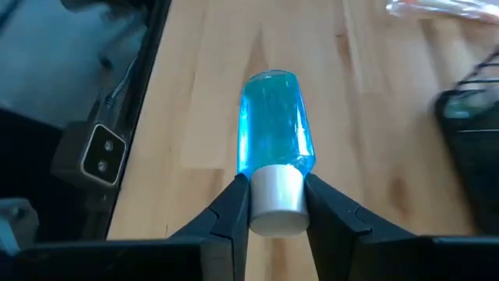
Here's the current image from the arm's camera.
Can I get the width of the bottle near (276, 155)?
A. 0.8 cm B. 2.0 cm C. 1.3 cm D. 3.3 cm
D. 3.3 cm

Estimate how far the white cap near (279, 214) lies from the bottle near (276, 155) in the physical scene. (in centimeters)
2.4 cm

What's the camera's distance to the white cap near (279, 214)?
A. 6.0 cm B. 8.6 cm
B. 8.6 cm

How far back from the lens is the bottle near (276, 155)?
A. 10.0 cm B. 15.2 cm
A. 10.0 cm

